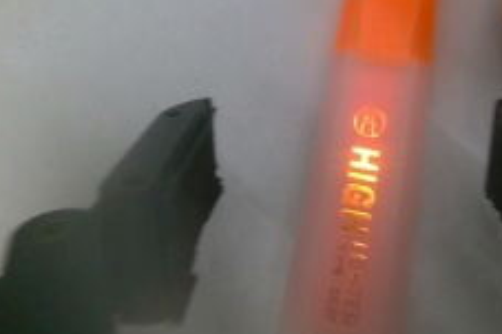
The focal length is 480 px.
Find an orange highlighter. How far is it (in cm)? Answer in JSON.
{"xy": [346, 286], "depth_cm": 9.7}
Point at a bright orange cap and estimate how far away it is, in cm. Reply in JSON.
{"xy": [385, 29], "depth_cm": 11.6}
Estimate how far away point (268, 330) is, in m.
0.108
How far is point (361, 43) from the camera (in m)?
0.116
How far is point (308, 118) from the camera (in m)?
0.124
